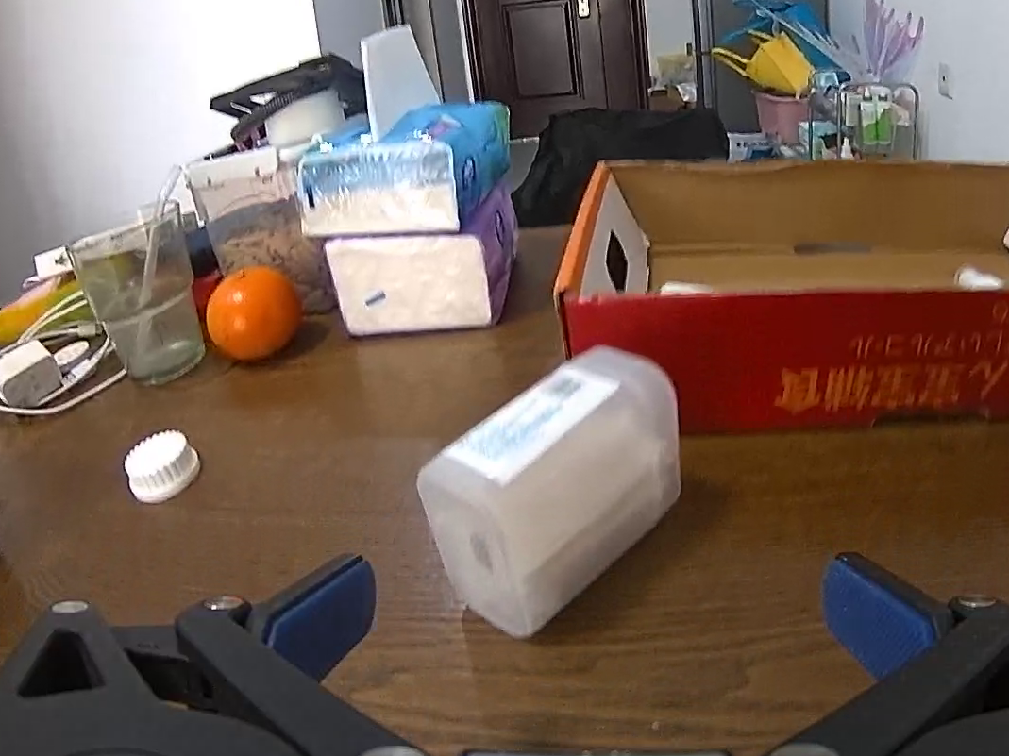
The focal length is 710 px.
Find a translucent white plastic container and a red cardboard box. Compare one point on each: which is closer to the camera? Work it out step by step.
Translucent white plastic container: pixel (554, 489), depth ~ 21.1 cm
Red cardboard box: pixel (889, 361), depth ~ 28.7 cm
Depths: 21.1 < 28.7
Closer: translucent white plastic container
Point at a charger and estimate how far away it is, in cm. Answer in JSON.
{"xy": [30, 376], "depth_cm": 39.9}
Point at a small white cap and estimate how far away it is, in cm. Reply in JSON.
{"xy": [162, 465], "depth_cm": 30.4}
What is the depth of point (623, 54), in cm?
435.0
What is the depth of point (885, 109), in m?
1.76
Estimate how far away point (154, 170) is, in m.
2.55
